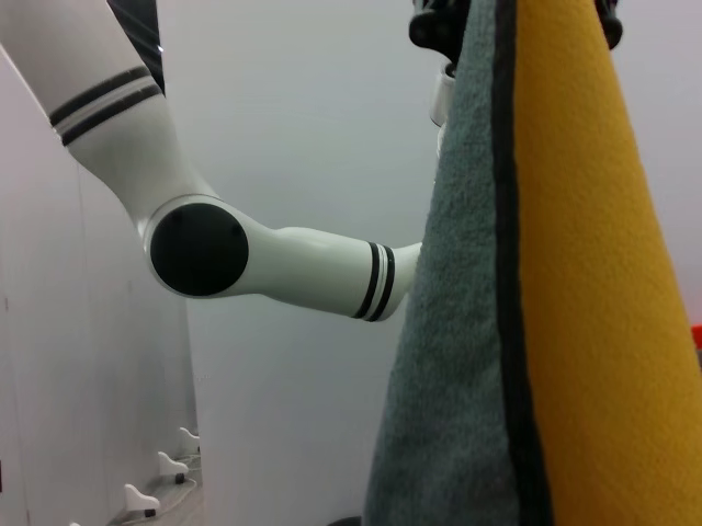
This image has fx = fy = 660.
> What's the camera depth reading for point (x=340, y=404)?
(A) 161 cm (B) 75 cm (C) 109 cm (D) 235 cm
B
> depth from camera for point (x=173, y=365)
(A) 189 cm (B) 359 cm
B
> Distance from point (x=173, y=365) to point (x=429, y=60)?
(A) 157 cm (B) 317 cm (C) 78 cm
B
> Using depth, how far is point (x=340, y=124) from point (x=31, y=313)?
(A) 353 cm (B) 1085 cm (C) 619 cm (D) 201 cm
D
